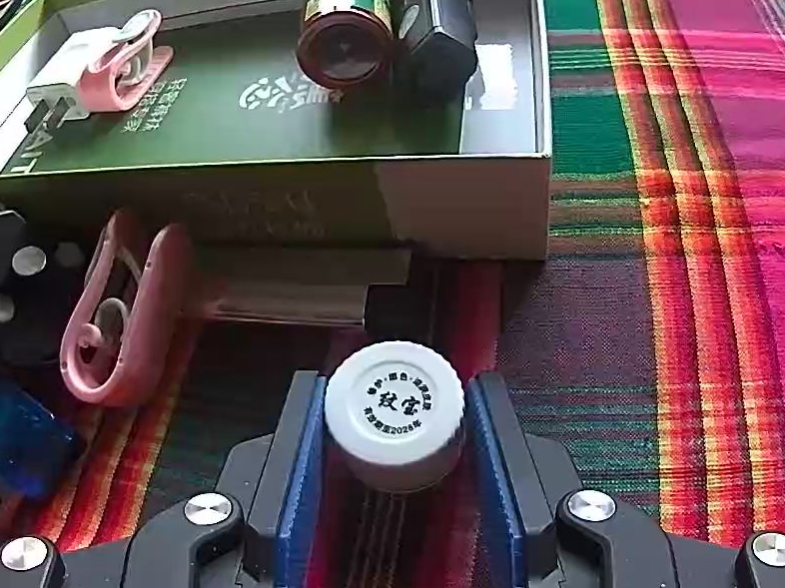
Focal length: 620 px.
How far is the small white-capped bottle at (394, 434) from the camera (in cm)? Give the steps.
Physical size ~ 3.0 cm
Endpoints: (394, 340), (394, 492)
Size in the image = 492 - 340 = 152 px
Depth = focal length * physical size / size in the image = 620 * 3.0 / 152 = 12.2 cm
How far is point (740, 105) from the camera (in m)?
0.172
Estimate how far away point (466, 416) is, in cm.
11.4
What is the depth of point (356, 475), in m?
0.114
